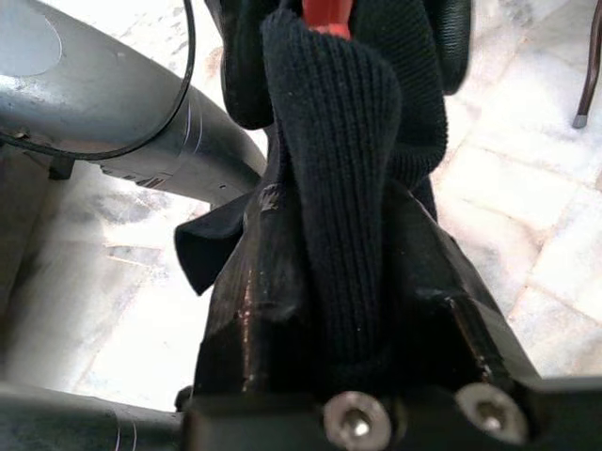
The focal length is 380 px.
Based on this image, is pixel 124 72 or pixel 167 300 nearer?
pixel 124 72

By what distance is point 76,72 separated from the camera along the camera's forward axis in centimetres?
23.7

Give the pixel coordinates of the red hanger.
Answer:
(324, 14)

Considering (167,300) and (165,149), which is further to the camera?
(167,300)

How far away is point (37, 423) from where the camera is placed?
0.261 meters

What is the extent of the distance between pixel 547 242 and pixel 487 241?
0.394 ft

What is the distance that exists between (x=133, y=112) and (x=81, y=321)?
832 millimetres

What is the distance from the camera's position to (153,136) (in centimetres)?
27.5

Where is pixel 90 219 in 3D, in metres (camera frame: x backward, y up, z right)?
(-1.013, 0.000, -0.565)

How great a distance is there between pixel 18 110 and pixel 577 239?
3.100 feet

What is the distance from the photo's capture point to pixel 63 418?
0.275 meters

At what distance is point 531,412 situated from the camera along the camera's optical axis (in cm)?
5.8

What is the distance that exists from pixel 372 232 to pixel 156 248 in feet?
3.188

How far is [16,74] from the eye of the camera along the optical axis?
0.221m

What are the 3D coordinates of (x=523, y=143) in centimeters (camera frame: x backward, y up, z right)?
(-89.6, 18.1, 52.5)

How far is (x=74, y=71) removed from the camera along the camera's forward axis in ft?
0.776

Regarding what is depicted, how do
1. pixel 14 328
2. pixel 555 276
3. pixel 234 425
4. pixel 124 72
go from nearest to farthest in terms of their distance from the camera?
pixel 234 425 < pixel 124 72 < pixel 555 276 < pixel 14 328

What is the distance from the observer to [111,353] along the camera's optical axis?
2.862 feet
